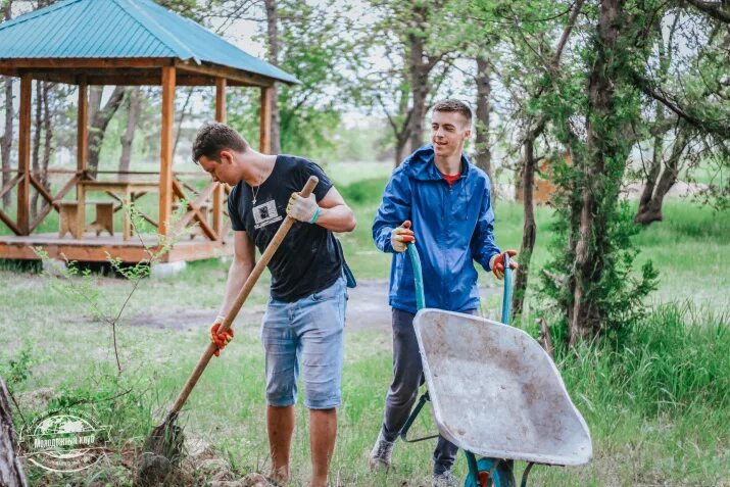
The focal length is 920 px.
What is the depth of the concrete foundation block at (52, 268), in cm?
1207.0
